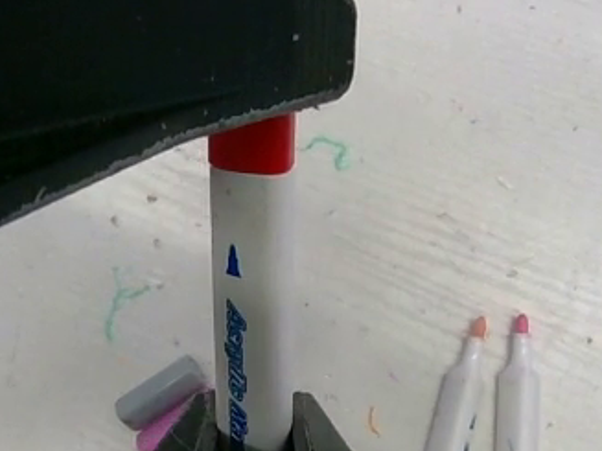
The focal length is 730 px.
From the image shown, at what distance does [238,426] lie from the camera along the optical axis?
4.44 inches

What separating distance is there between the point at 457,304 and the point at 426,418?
39 mm

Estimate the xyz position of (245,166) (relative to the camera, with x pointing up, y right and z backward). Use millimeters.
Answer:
(8, -8, -98)

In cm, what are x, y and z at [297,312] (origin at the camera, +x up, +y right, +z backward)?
(-3.0, -0.1, -24.6)

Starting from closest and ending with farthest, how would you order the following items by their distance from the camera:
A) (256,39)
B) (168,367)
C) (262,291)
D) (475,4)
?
(256,39)
(262,291)
(168,367)
(475,4)

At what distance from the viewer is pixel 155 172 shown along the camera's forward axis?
261 millimetres

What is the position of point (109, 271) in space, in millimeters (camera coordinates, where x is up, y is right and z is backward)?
(-16, -68, -255)

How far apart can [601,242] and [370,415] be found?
9.4 cm

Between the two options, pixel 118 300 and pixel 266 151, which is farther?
pixel 118 300

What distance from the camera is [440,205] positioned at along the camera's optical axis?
24.9 cm

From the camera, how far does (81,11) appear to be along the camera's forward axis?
67 mm

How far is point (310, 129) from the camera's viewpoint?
0.851 feet

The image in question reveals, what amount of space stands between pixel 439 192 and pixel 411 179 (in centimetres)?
1.0

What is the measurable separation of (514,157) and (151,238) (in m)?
0.127

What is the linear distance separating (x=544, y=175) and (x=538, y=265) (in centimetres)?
3.1

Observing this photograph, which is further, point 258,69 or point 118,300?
point 118,300

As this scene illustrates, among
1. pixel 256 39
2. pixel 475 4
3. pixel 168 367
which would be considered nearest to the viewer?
pixel 256 39

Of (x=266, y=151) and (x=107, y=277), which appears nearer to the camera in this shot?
(x=266, y=151)

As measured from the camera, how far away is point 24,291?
0.839 ft

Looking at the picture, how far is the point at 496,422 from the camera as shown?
0.230 m

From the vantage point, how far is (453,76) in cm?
25.9

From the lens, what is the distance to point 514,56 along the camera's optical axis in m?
0.258

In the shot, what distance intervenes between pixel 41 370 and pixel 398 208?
0.137 meters
